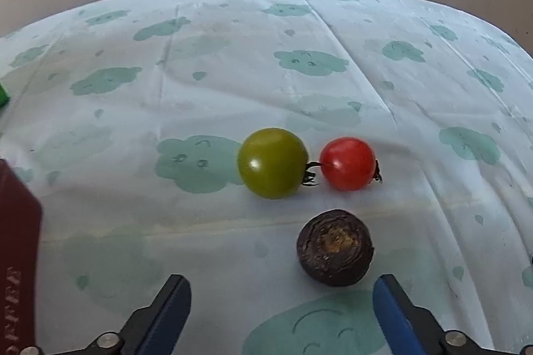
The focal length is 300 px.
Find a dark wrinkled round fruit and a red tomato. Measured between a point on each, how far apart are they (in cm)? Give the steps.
Dark wrinkled round fruit: at (335, 247), depth ≈ 13.1 cm
Red tomato: at (347, 162), depth ≈ 15.7 cm
Difference across the image ≈ 4.2 cm
Depth difference = 15.7 − 13.1 = 2.6 cm
Total distance = √(difference across the image² + depth difference²) = √(4.2² + 2.6²) = 4.9 cm
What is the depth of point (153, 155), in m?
0.176
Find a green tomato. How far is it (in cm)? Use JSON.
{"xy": [272, 162], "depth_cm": 14.5}
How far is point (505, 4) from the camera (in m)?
0.605
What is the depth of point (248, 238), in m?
0.152
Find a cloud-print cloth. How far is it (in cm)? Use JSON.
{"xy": [334, 40], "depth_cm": 27.9}
